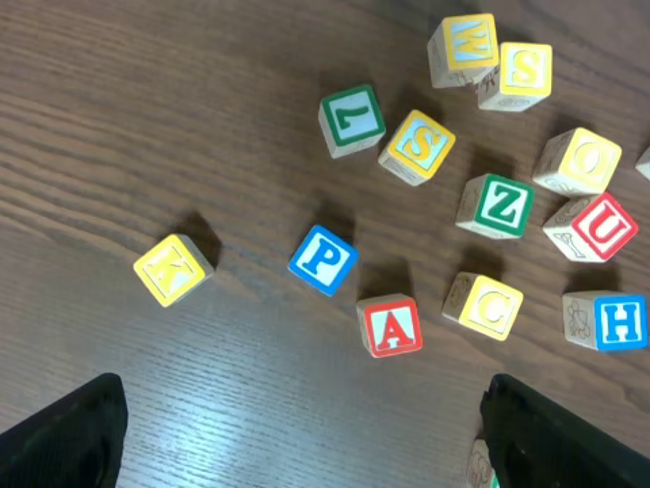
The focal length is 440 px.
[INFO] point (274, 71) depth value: 27.6 cm
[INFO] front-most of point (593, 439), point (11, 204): point (593, 439)
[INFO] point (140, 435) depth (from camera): 26.6 cm
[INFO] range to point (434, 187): 28.3 cm
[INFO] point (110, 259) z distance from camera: 26.6 cm
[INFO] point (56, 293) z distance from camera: 26.3 cm
